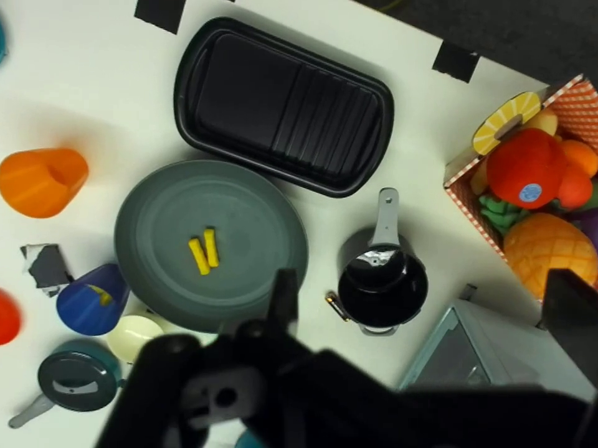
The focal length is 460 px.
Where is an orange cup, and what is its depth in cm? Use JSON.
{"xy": [42, 175], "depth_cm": 54.7}
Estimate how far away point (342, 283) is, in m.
0.593
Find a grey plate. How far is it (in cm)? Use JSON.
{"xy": [196, 195], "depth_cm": 58.8}
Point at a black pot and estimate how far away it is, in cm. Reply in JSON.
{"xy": [382, 290], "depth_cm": 63.9}
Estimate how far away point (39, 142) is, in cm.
56.8
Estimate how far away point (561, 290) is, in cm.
14.7
